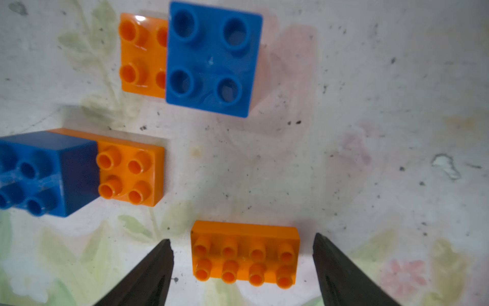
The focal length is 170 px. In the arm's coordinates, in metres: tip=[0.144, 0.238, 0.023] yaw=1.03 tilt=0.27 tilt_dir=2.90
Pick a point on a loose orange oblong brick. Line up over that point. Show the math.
Loose orange oblong brick: at (244, 254)
Going straight down, the gripper lands at: (243, 241)
Error right in the picture ≈ 0.000 m
Error up in the picture ≈ -0.008 m
Picture right, in the arm's axes = (cos(yaw), sin(yaw)) = (cos(1.03), sin(1.03)) = (0.515, 0.857)
Picture up, in the arm's axes = (-sin(yaw), cos(yaw)) = (-0.857, 0.515)
Move = error right × picture right + error up × picture up = 0.000 × (0.515, 0.857) + (-0.008) × (-0.857, 0.515) = (0.007, -0.004) m
Target = tip + move = (0.144, 0.238) + (0.007, -0.004) = (0.151, 0.234) m
Distance to move = √(0.007² + (-0.004)²) = 0.008 m
Lined up before moving (within 0.02 m)? 0.008 < 0.02, so yes
